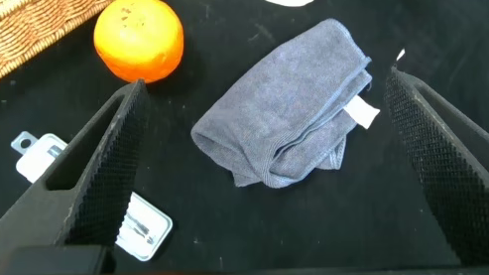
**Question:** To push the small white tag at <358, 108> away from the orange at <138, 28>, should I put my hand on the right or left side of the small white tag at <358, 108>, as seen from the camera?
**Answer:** Left.

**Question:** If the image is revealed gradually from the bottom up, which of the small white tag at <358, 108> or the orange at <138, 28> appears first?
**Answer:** The small white tag.

